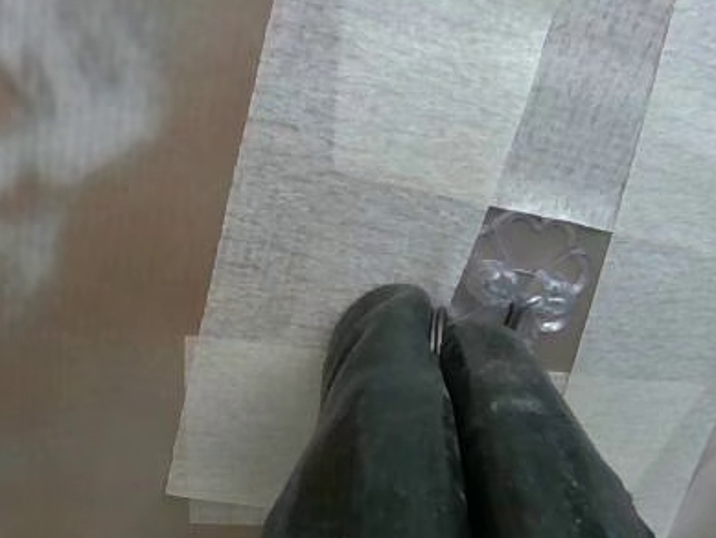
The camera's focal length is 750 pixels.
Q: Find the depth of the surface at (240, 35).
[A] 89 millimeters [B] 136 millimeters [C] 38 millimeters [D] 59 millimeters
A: A
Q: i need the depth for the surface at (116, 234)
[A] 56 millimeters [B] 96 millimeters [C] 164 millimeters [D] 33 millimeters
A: B
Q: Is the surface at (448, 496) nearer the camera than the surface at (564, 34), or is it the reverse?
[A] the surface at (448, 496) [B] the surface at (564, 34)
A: A
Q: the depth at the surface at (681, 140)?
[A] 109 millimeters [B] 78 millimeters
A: A
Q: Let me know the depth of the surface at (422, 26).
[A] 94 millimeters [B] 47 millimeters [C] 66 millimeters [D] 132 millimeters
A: A
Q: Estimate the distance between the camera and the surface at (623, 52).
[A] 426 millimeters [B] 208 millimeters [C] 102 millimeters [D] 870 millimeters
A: C
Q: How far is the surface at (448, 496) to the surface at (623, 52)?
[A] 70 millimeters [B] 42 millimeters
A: A
